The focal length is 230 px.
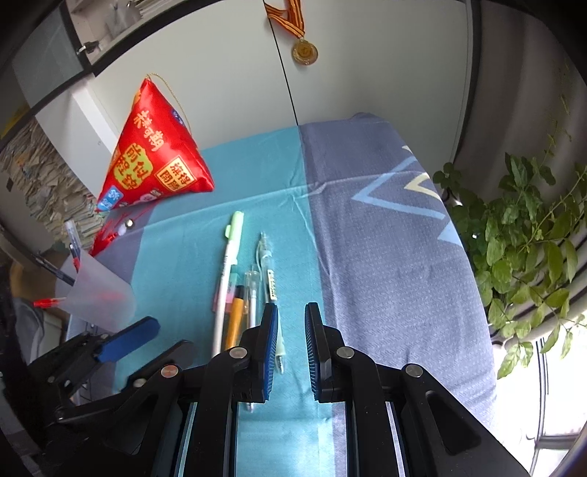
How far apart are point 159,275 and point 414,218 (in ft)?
1.001

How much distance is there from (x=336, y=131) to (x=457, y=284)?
28.8cm

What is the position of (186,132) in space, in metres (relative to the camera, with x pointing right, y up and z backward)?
(-0.160, 0.180, -0.285)

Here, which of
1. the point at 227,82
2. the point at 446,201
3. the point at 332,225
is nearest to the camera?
the point at 332,225

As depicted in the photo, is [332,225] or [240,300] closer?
[240,300]

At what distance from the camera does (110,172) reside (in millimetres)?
243

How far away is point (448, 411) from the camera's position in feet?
0.143

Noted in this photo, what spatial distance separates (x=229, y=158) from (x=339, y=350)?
35.2 centimetres

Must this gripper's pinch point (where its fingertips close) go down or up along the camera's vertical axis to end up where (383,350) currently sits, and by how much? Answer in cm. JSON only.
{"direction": "down", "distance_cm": 4.3}

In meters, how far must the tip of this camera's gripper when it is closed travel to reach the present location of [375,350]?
0.084

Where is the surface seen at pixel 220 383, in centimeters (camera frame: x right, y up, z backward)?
(-2.3, -4.3, -6.2)

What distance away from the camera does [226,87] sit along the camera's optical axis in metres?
0.442

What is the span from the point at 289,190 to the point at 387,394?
0.243 meters

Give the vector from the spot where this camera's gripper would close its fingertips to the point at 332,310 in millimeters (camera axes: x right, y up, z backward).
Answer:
(34, -14, -56)

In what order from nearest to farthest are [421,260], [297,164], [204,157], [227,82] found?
[421,260]
[297,164]
[204,157]
[227,82]

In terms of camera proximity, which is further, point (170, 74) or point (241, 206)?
point (170, 74)

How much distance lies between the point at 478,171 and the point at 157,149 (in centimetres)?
87.3

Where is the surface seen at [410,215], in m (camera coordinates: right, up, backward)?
(0.128, 0.038, -0.218)

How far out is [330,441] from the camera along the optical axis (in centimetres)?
12.5

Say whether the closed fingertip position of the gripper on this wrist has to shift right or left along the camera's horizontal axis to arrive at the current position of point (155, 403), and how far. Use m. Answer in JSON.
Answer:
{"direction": "left", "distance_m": 0.045}

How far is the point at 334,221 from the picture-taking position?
234mm

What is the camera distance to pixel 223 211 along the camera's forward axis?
276mm

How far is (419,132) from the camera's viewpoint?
546 mm

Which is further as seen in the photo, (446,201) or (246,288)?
(446,201)

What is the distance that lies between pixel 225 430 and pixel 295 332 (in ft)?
0.465

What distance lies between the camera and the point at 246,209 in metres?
0.269

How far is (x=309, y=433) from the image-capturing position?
0.432 ft
